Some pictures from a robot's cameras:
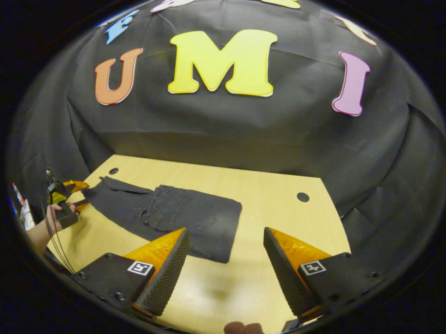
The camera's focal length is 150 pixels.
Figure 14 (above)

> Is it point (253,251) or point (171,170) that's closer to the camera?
point (253,251)
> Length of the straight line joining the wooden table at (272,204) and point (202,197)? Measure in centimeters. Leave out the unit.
26.8
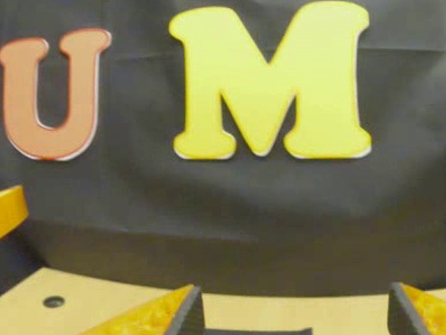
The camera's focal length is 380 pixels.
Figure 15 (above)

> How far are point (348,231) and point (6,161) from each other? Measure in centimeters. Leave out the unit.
85.8
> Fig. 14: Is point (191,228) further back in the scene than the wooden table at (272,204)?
No.
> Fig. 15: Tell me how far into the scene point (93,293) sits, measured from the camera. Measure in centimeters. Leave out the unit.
86.7
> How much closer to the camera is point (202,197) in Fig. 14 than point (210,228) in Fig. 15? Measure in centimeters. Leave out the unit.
24.4
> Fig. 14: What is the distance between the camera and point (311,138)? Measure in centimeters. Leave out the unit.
50.5
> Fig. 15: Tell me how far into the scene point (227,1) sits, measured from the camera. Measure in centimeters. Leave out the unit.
68.5
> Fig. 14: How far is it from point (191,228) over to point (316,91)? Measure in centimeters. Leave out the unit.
68.1
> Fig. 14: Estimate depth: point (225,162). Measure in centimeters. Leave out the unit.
65.7
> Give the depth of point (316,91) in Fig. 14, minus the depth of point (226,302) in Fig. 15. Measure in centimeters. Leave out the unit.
-41.3
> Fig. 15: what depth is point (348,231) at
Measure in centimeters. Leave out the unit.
70.5
